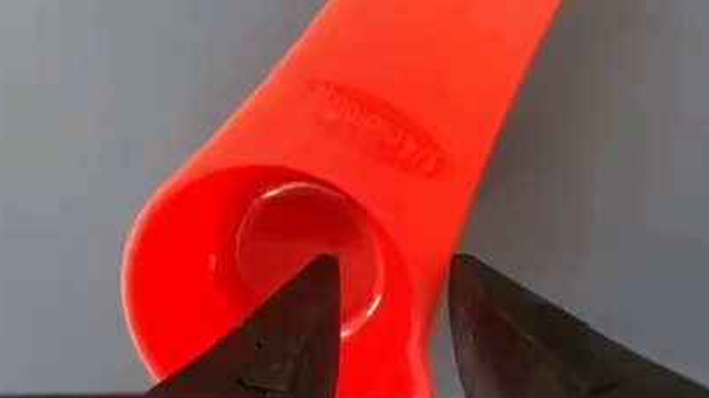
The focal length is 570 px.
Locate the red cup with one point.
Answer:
(357, 192)

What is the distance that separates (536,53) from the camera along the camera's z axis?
4.53 inches

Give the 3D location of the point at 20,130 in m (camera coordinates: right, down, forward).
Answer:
(-0.089, -0.018, 0.147)

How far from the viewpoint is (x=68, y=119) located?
14.3 cm

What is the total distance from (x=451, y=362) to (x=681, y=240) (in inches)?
2.36

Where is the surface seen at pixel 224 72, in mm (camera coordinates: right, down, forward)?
(-30, -29, 130)

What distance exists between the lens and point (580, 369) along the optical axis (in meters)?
0.06

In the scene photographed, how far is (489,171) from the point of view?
0.13m

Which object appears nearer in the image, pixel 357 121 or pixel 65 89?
pixel 357 121

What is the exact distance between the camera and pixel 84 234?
0.15 metres

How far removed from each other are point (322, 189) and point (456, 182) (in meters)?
0.03

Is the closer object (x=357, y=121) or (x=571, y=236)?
(x=357, y=121)

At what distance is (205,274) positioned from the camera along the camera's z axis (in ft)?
0.41

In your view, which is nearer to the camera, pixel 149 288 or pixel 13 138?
pixel 149 288

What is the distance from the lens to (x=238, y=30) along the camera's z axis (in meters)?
0.13

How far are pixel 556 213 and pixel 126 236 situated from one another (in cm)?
10.9

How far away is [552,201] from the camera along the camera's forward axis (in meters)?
0.12

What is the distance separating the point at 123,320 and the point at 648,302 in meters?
0.14
